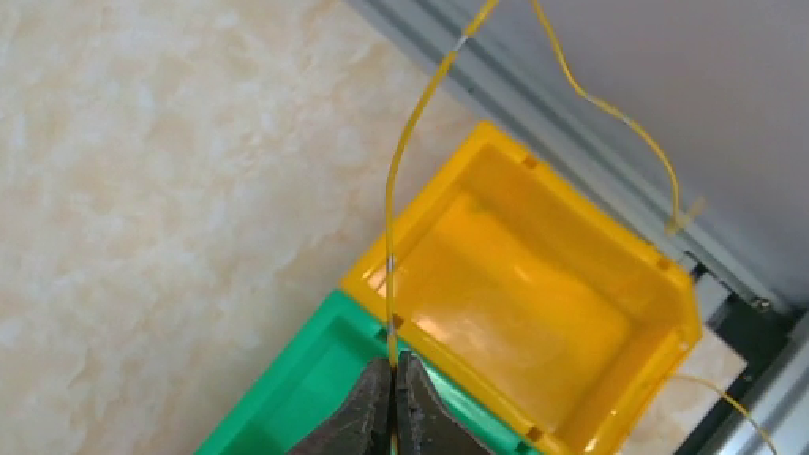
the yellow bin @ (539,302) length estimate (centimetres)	17.4
